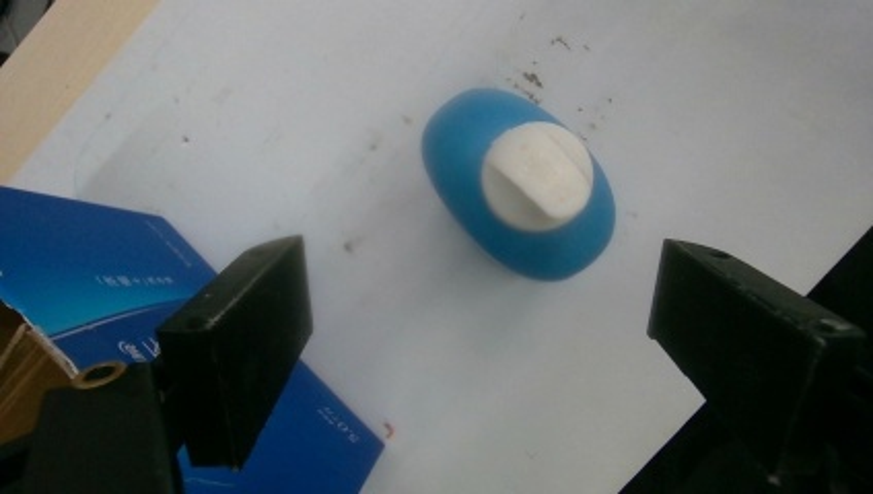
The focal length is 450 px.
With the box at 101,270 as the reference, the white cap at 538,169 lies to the right in the picture.
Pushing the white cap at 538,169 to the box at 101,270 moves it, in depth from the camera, farther
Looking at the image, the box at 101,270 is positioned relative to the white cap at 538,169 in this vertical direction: down.
